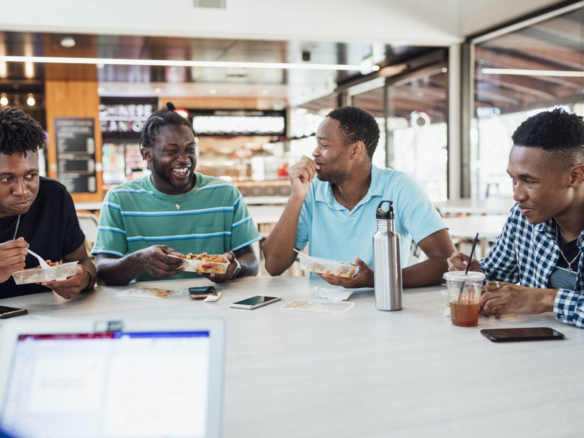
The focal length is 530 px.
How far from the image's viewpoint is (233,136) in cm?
1191

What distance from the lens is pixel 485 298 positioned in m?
1.42

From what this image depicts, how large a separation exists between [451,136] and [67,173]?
5884 millimetres

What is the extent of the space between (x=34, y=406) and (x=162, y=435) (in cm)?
17

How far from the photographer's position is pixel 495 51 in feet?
19.9

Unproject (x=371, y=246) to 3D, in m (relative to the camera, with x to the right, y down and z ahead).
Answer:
(0.31, 0.11, 2.06)

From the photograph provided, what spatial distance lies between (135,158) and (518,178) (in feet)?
32.9

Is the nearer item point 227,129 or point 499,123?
point 499,123

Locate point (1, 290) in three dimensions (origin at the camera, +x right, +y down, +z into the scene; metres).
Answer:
(-0.98, 0.24, 1.79)

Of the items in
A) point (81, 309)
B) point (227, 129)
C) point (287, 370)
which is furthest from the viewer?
point (227, 129)

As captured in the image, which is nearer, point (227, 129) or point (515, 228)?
point (515, 228)

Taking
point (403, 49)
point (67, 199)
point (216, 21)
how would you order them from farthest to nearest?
point (403, 49), point (216, 21), point (67, 199)

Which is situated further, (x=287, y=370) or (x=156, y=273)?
(x=156, y=273)

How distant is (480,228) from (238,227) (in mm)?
1824

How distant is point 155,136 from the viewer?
2.28 meters

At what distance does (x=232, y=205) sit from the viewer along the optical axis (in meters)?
2.37

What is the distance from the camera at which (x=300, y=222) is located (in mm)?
2219

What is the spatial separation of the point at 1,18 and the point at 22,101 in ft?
15.2

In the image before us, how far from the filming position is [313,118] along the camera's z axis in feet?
37.5

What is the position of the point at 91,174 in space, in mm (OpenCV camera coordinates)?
(-3233, -711, 8602)

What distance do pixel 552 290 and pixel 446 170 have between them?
18.0ft

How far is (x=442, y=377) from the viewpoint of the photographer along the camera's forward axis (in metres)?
1.01

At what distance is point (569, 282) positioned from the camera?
5.14ft
